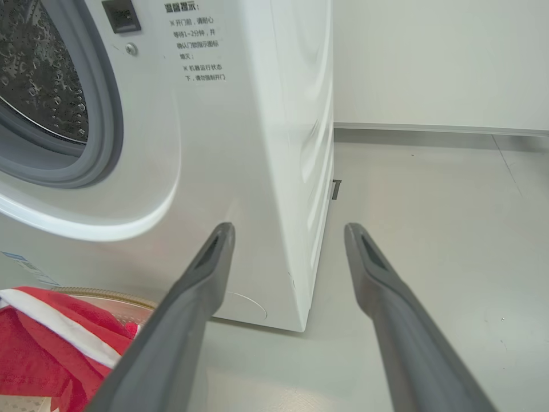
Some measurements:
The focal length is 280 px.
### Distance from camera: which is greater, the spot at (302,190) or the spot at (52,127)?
The spot at (52,127).

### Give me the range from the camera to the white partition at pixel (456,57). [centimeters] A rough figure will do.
62 centimetres.

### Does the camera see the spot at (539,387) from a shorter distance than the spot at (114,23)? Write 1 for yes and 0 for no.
0

